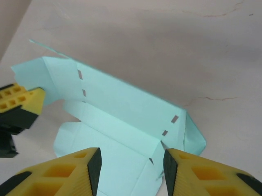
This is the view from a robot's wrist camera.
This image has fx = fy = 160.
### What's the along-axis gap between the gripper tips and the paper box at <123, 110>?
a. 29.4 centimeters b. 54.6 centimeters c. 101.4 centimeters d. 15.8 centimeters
d

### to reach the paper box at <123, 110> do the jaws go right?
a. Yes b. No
b

